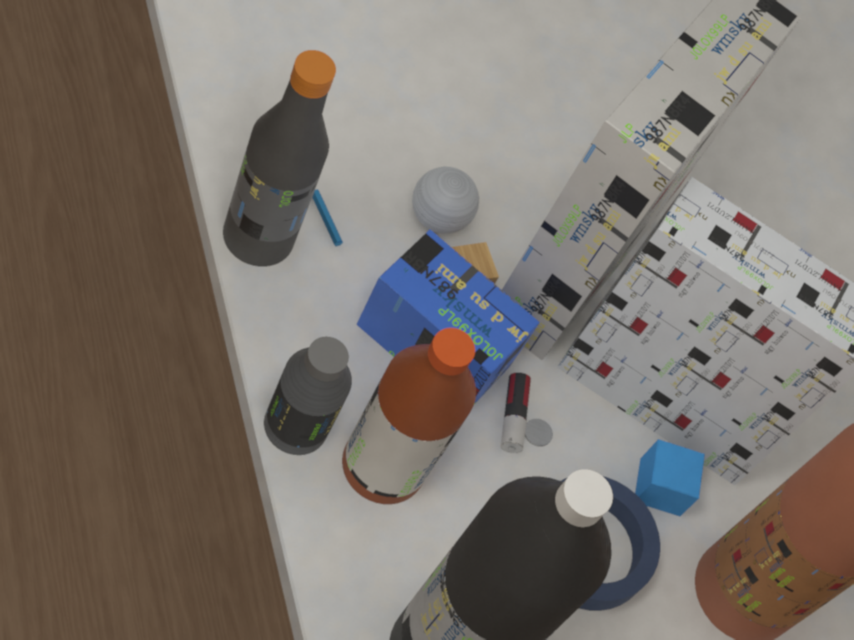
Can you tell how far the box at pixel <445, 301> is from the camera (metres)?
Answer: Approx. 1.28 meters.
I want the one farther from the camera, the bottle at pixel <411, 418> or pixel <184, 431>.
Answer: Pixel <184, 431>.
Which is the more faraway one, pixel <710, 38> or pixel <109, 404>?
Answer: Pixel <109, 404>.
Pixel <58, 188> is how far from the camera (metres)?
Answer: Approx. 2.23 meters.
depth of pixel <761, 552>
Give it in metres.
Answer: Approx. 1.20 meters.
